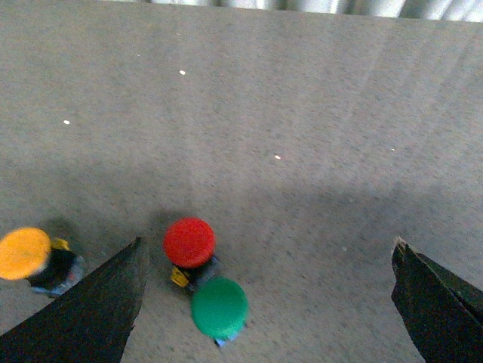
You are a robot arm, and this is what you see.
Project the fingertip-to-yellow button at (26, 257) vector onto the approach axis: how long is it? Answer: 8 cm
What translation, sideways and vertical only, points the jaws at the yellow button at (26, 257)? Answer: left 16 cm / down 8 cm
